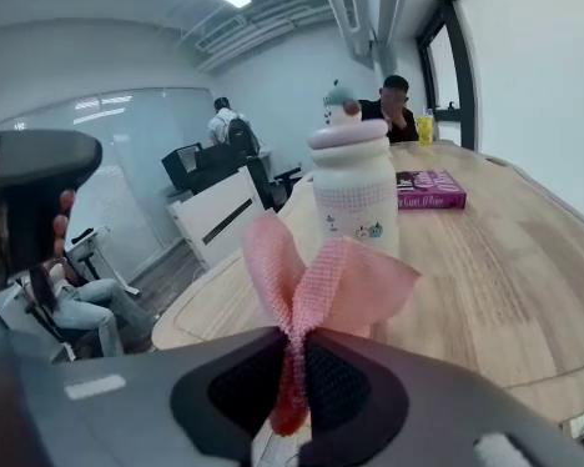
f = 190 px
Input: how far the point at <126, 306> from the point at <448, 280>
Use meters. Tell me briefly.
Output: ~1.64 metres
Input: Guess how far the point at <311, 76> is from the lens. Use meters. Tell me briefly.
Output: Roughly 2.63 metres from the viewpoint.
Input: How far off is the point at <251, 301> from whoever took this picture (meters)? Answer in a sentence.
Output: The point at <251, 301> sits about 0.23 metres away.
Input: From the camera, how far is the point at <384, 245> (meters)? Answer in a sentence.
Output: The point at <384, 245> sits about 0.15 metres away.
Input: Work out how far the point at <126, 306> is from the camera's viewpoint. Use meters. Tell me briefly.
Output: 1.01 metres or so.
Input: Does the point at <136, 192> appear closer to the camera than the point at <448, 280> in this picture? (yes/no)
Output: no
Input: Looking at this photo, what's the depth of the point at <463, 291> (meters)? Tell me briefly.
Output: About 0.15 metres.
